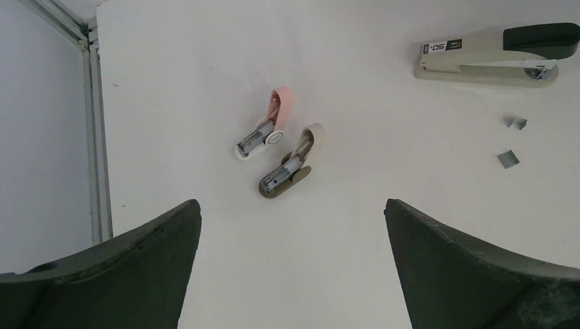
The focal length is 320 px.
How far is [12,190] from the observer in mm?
373

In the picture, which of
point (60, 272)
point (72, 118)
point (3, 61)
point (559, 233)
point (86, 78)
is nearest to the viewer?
point (60, 272)

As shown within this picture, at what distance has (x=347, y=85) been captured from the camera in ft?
1.329

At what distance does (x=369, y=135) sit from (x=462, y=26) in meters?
0.189

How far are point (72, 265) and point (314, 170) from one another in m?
0.314

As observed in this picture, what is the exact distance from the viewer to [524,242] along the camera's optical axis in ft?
1.007

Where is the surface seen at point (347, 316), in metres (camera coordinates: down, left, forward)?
(0.156, -0.059, 0.320)

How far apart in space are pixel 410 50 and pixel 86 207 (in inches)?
19.81

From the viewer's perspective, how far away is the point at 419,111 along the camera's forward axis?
0.374 meters

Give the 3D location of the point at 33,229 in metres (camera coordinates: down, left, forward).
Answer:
(0.078, 0.308, 0.382)

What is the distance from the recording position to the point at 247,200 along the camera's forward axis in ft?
1.260

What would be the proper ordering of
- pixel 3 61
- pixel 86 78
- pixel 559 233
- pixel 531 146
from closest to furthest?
pixel 559 233, pixel 531 146, pixel 3 61, pixel 86 78

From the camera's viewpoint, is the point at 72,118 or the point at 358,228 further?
the point at 72,118

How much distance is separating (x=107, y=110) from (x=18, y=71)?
115 millimetres

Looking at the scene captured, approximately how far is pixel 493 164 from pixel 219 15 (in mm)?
429

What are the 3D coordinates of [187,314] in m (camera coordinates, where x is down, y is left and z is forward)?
(0.170, 0.116, 0.356)

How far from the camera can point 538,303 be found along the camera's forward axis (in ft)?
0.179

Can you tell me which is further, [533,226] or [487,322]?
[533,226]

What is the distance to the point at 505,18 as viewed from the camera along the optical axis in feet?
1.277

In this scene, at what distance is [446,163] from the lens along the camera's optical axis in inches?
13.71

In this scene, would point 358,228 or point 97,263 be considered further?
point 358,228

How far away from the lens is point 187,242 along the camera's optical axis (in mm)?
131

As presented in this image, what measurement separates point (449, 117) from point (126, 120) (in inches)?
17.11
